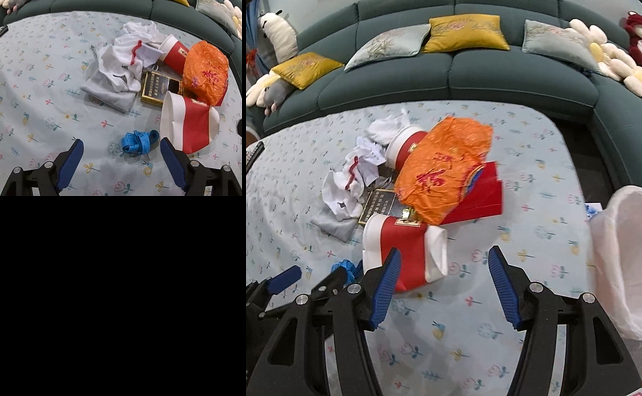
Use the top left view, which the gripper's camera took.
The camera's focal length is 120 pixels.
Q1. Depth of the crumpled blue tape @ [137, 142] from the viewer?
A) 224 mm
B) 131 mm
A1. B

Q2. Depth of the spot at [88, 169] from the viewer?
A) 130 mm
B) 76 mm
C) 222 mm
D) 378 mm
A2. A

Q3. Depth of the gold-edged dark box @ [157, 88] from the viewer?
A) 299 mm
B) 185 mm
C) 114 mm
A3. B

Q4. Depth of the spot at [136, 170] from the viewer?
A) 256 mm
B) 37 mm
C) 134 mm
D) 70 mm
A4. C

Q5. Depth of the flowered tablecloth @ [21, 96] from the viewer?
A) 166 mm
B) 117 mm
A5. A

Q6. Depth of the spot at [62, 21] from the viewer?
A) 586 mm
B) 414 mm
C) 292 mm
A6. C

